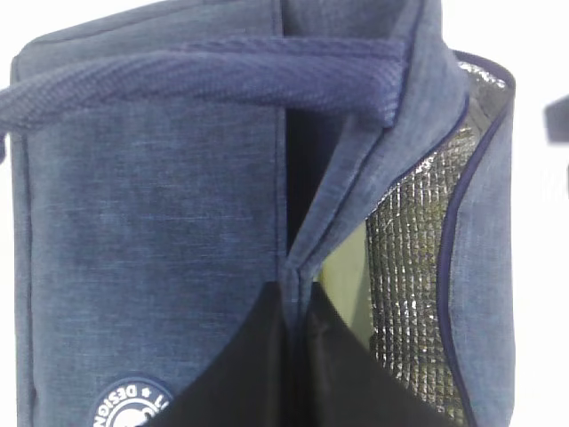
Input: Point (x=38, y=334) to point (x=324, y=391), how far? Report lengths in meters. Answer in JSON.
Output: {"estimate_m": 0.12}
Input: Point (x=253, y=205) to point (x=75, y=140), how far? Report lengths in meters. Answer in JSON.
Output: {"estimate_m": 0.07}
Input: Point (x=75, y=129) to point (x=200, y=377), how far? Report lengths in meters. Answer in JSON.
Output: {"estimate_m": 0.11}
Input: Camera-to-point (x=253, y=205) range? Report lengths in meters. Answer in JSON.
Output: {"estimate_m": 0.13}
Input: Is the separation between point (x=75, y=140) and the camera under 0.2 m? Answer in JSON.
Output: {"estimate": true}
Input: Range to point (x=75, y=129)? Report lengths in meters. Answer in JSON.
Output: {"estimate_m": 0.15}
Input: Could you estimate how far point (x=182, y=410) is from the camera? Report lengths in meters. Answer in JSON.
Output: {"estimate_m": 0.06}
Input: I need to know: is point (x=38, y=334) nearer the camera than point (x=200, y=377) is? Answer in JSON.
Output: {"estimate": false}
